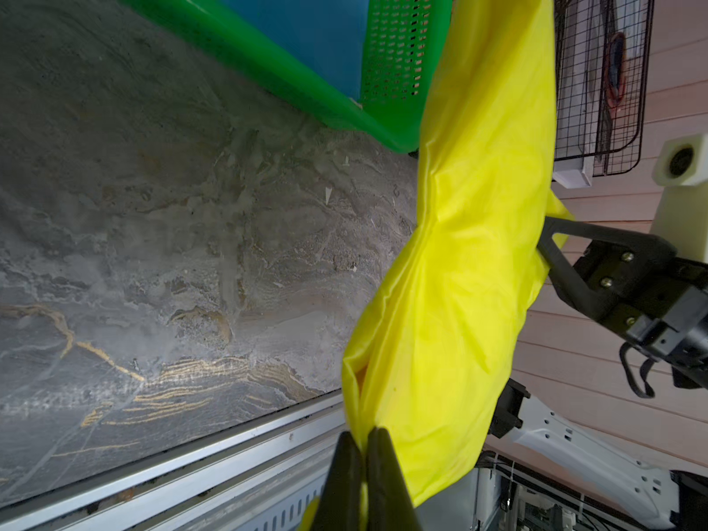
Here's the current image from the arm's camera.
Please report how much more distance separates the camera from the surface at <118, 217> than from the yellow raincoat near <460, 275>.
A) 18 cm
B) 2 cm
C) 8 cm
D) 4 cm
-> C
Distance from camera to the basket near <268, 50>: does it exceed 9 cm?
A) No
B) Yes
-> B
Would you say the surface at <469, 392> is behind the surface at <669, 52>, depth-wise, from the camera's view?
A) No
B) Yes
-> A
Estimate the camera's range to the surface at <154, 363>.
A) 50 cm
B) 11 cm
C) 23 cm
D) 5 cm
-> C
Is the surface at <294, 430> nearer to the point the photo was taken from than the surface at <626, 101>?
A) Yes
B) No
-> A
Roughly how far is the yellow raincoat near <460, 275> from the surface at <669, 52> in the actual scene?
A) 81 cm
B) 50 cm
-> A
